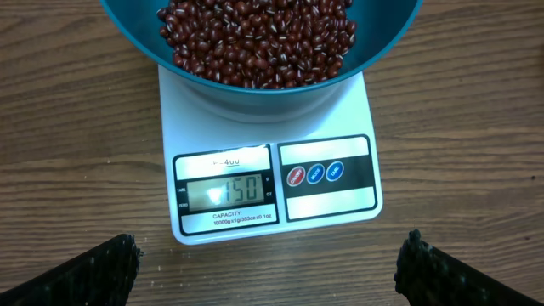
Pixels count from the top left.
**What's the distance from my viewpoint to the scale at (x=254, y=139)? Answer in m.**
0.196 m

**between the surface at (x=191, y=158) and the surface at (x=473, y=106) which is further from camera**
the surface at (x=473, y=106)

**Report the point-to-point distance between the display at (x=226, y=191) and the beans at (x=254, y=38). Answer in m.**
0.102 m

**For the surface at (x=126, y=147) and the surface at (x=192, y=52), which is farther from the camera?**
the surface at (x=126, y=147)

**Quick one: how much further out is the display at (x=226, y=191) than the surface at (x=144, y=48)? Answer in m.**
0.076 m

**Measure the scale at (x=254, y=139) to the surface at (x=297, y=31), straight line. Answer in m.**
0.076 m

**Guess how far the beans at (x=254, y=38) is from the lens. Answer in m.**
0.168 m

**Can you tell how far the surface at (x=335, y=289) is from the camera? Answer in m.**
0.204 m

